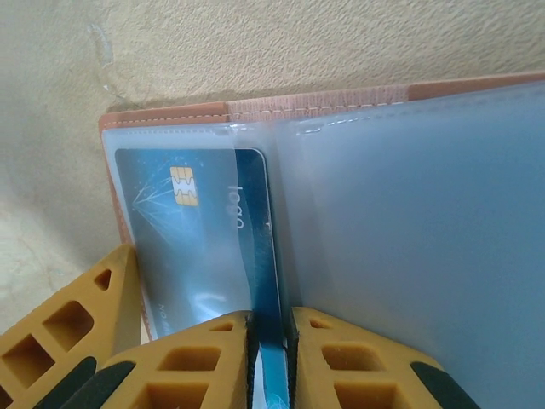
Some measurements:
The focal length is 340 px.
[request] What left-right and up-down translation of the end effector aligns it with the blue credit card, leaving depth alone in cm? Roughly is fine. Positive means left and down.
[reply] [+2, -3]
